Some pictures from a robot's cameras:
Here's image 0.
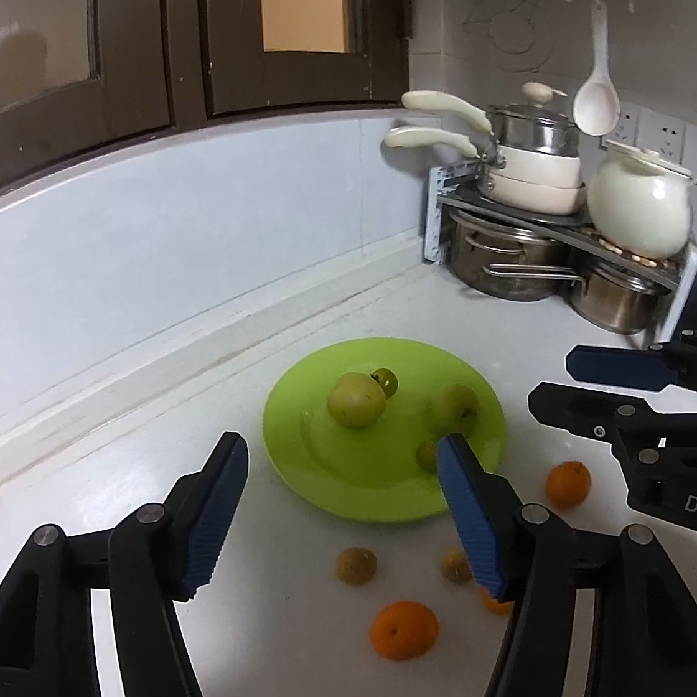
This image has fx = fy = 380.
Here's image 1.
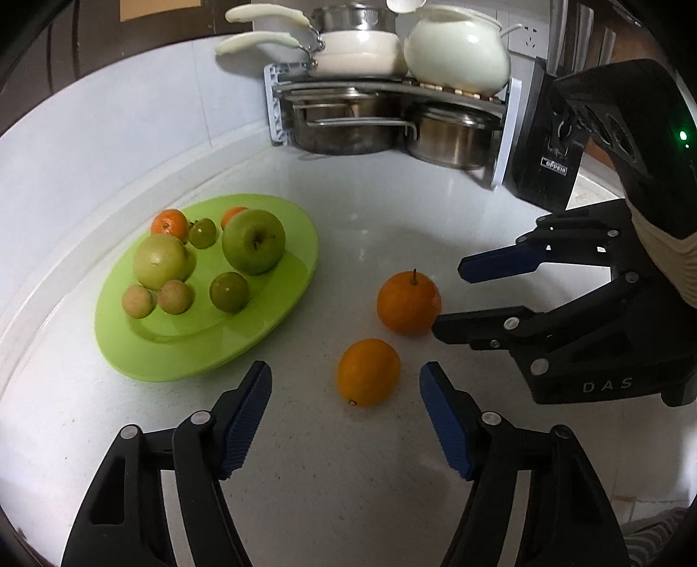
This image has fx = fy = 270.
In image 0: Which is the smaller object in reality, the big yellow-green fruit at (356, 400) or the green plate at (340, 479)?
big yellow-green fruit
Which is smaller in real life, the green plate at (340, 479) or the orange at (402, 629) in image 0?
orange
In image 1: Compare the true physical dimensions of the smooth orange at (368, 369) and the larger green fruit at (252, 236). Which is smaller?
smooth orange
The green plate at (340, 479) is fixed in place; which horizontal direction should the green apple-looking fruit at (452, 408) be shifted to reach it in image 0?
left
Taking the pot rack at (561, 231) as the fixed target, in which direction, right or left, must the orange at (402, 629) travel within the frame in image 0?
right
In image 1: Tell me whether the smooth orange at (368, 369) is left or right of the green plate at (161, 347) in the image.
right
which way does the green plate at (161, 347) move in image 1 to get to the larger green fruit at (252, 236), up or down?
up
